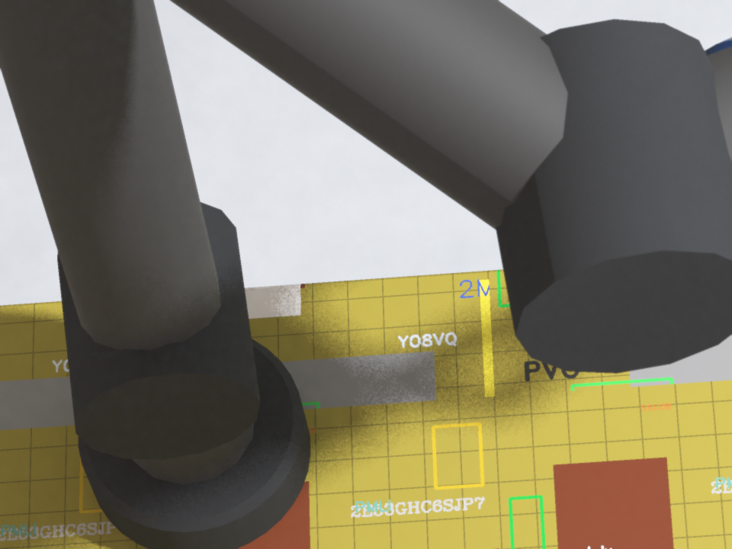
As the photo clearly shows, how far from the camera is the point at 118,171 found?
46.77 inches

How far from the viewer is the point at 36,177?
1.222 m

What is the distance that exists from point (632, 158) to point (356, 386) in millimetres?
505

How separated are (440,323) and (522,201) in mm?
491

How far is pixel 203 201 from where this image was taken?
100.95 inches

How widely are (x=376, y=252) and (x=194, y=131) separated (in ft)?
0.606

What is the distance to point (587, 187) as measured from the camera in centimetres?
97.6

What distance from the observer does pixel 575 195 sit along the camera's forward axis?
97.7 centimetres

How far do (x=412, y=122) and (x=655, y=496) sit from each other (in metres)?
0.470

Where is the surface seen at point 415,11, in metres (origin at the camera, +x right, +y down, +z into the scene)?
(0.015, -0.079, 0.992)

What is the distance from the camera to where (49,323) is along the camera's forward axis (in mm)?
1500

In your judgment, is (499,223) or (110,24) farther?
(110,24)

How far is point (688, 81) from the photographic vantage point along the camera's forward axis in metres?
1.003

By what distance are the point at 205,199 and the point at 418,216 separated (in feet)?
0.550

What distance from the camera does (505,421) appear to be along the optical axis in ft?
4.770

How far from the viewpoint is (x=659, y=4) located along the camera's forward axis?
2.608 m

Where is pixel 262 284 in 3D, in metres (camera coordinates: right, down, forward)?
(-0.079, 0.007, 2.524)

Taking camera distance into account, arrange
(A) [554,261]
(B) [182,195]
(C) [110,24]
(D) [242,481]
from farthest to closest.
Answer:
(D) [242,481] > (B) [182,195] > (C) [110,24] > (A) [554,261]

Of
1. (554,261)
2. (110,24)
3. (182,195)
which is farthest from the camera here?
(182,195)

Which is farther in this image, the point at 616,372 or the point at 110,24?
the point at 110,24

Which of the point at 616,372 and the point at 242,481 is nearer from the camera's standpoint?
the point at 616,372

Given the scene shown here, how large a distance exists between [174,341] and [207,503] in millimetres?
126

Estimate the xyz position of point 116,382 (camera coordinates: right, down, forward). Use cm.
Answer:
(-9.8, 4.3, 130.4)
